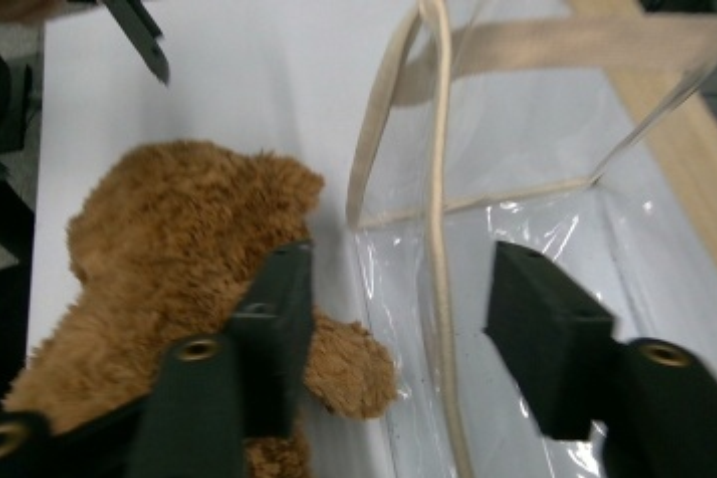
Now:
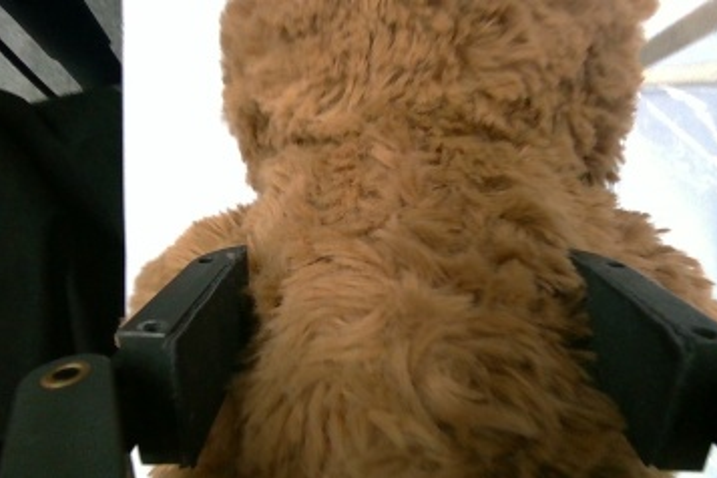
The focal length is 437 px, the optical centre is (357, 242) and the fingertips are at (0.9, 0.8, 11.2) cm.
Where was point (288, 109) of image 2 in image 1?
[90, 265]
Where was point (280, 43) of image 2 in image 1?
[87, 234]
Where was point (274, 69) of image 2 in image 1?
[84, 247]
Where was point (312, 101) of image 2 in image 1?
[99, 259]
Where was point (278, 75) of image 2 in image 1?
[86, 249]
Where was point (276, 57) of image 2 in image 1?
[84, 241]
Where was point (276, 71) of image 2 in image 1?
[85, 247]
